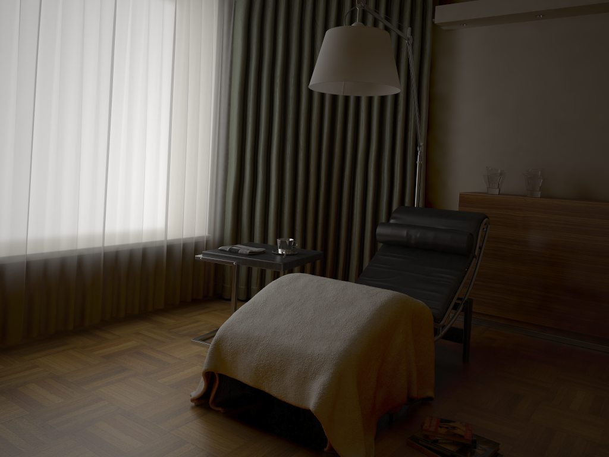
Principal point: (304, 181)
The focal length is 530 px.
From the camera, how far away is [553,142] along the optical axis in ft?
12.3

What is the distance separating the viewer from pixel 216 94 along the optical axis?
381cm

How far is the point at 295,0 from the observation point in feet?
12.6

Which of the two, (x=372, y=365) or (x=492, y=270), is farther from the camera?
(x=492, y=270)

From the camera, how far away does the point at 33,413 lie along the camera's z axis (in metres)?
2.06

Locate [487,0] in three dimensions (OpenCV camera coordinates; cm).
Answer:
(132, -130, 378)

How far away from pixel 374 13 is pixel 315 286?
1432mm

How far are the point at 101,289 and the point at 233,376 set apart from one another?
146cm

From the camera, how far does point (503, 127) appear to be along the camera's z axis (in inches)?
155

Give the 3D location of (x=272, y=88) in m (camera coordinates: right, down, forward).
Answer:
(-0.24, -0.69, 3.92)

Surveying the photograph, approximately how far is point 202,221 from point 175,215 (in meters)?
0.23

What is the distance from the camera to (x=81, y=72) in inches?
114

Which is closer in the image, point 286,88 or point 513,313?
point 513,313

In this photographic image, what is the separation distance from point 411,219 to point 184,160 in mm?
1549

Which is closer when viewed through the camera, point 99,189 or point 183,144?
point 99,189

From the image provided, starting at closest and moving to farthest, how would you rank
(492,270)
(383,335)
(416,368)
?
(383,335)
(416,368)
(492,270)

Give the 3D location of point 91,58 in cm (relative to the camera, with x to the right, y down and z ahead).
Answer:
(-121, -70, 299)

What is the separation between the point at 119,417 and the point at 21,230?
1167 millimetres

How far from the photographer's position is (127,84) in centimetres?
319

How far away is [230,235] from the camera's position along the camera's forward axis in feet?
12.7

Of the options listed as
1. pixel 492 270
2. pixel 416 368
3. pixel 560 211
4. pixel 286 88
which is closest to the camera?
pixel 416 368

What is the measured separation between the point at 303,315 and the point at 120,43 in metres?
2.01

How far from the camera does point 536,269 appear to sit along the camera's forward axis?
3.39 metres
